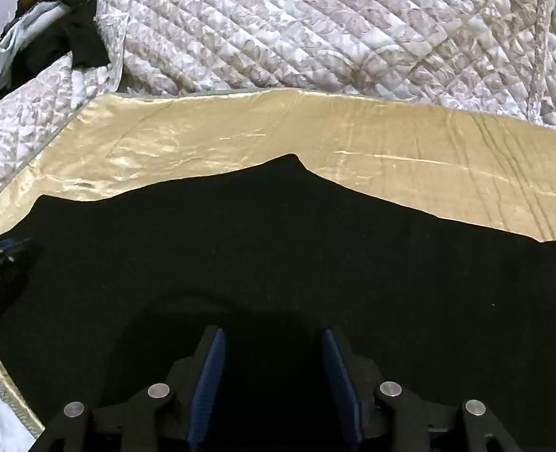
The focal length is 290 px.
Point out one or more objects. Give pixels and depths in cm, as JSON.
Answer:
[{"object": "shiny gold cloth", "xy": [441, 153], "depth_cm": 21.9}, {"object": "black pants", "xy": [321, 263], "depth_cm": 14.3}, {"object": "quilted floral bedspread", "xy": [345, 15], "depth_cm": 32.1}]

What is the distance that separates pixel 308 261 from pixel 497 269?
3.99 inches

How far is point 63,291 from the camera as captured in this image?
15.0 cm

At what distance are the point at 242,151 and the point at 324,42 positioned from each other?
0.754 feet

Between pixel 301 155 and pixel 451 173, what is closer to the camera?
pixel 451 173

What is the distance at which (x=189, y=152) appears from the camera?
28.8cm

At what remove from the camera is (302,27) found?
350 mm

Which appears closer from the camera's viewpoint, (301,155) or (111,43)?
(301,155)

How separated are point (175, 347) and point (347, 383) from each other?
0.084 metres

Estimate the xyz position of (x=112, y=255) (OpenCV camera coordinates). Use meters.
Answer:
(-0.107, 0.017, 0.167)

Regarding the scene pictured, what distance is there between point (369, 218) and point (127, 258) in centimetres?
14.6

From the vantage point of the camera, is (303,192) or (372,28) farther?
(372,28)

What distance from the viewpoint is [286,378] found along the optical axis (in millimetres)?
110

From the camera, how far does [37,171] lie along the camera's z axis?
1.011ft

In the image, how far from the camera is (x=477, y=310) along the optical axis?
0.108 meters

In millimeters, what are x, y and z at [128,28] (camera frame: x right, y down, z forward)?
(-272, -379, 401)

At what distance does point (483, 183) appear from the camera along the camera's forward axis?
18.4cm

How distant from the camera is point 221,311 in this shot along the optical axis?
135 millimetres
